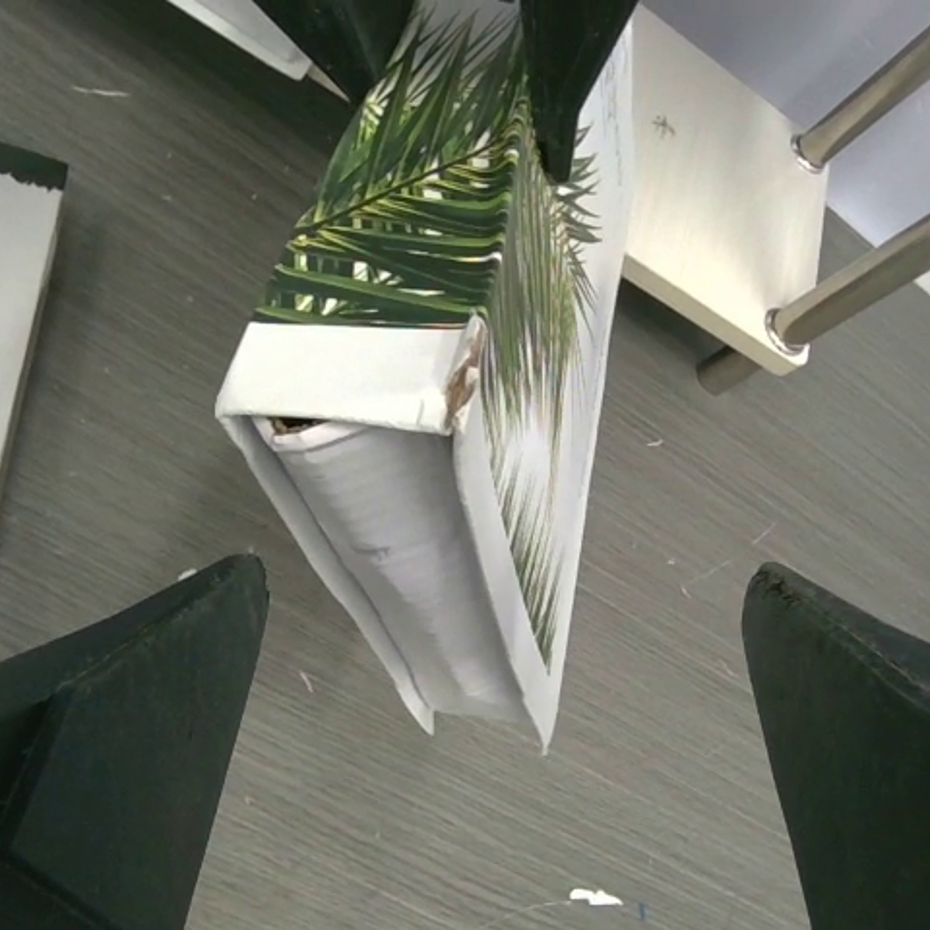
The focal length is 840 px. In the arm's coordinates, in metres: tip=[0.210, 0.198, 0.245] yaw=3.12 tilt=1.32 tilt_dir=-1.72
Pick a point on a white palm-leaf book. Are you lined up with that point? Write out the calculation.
White palm-leaf book: pixel (407, 402)
Where the gripper would land if lowered straight down: (435, 613)
Gap right in the picture ~ -0.027 m
Gap up in the picture ~ 0.016 m
Picture right, in the arm's axes = (cos(yaw), sin(yaw)) = (cos(3.12), sin(3.12)) = (-1.000, 0.022)
Picture up, in the arm's axes = (-sin(yaw), cos(yaw)) = (-0.022, -1.000)
Move = gap right * picture right + gap up * picture up = -0.027 * (-1.000, 0.022) + 0.016 * (-0.022, -1.000) = (0.027, -0.017) m
Goal = tip + move = (0.210, 0.198) + (0.027, -0.017) = (0.237, 0.181) m
Distance to move = sqrt(0.027**2 + (-0.017)**2) = 0.032 m
Lined up (within 0.02 m)? 0.032 >= 0.02, so no
